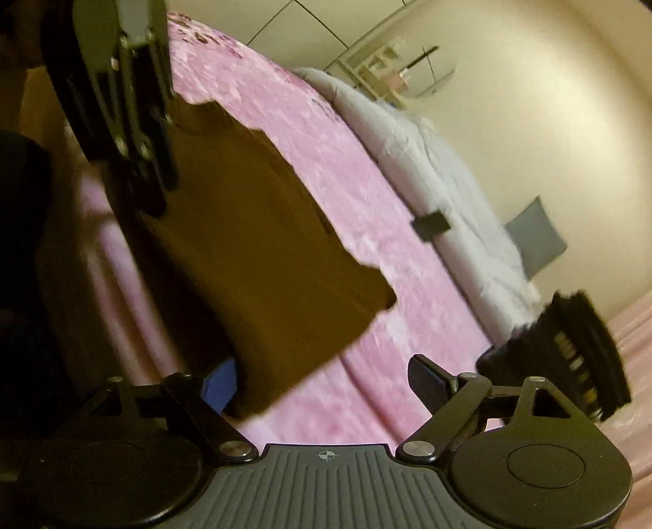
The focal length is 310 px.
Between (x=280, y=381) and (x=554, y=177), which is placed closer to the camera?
(x=280, y=381)

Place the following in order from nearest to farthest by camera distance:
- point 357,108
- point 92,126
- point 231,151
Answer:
point 92,126 < point 231,151 < point 357,108

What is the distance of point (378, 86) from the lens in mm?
1886

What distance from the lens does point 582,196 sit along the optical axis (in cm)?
154.0

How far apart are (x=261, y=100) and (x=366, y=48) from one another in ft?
6.739

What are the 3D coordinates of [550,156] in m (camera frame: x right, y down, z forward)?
(1.488, -0.759, 1.610)

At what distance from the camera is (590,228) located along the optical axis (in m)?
1.540

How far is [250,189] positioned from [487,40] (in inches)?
95.76

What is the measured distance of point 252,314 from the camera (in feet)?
0.611

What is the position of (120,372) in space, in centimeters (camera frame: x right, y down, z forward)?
(-10.9, 5.5, 13.2)

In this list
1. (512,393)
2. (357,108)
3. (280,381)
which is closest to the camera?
(512,393)

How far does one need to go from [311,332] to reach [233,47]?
27.42 inches

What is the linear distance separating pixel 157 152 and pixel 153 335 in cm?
10.5

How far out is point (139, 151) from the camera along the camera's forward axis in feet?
0.443

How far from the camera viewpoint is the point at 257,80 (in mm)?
574

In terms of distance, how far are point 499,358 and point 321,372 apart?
1.995 feet

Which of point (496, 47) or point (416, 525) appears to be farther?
point (496, 47)

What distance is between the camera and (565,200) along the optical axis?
1609mm

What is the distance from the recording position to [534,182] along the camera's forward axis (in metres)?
1.696

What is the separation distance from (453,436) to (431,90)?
92.85 inches

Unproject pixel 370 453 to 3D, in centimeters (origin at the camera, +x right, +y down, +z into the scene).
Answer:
(0.9, 3.9, 5.5)

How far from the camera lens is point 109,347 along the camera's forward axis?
13.5 centimetres

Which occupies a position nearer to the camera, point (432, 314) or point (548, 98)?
point (432, 314)
